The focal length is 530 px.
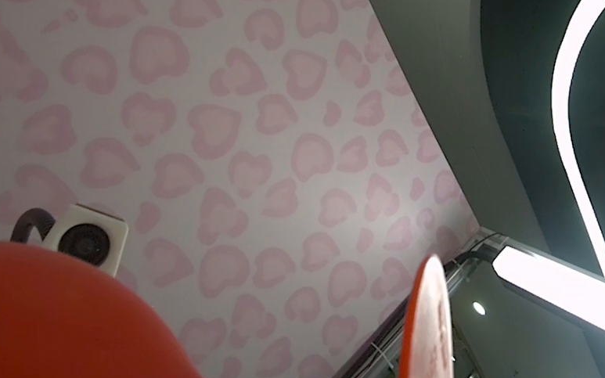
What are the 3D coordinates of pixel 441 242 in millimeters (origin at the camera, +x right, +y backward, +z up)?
(256, -943, -88)

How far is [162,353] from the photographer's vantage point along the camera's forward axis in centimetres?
14.5

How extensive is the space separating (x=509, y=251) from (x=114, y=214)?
0.601m

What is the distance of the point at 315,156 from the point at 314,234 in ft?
0.371

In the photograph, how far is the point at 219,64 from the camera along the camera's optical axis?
0.730m

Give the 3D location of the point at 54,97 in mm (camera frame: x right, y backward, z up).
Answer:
(-278, -663, 105)

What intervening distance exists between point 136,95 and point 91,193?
0.404 ft

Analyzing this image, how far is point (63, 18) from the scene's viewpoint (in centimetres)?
64.6

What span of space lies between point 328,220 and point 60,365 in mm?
721

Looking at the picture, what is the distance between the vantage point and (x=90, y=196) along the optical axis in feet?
2.307

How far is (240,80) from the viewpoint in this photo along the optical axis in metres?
0.748

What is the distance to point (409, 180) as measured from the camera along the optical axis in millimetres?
896

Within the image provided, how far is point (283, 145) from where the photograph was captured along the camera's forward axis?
79.4 cm

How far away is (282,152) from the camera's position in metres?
0.794

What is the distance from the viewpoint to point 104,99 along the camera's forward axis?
68.4 cm

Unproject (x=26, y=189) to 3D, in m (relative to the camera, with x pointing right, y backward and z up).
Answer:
(-0.306, -0.674, 0.007)
